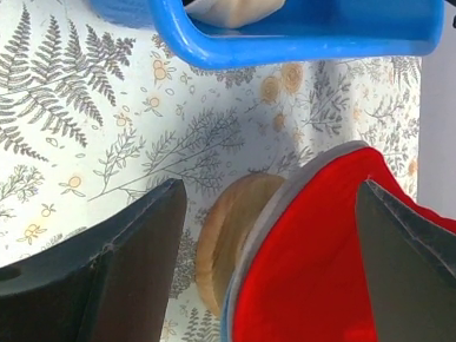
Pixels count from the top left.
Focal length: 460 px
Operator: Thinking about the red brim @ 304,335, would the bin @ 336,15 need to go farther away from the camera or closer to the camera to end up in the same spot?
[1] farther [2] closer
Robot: 2
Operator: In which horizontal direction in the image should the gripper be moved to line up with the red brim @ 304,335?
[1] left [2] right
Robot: 2
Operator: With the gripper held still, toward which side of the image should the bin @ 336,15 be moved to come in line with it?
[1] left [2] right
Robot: 1
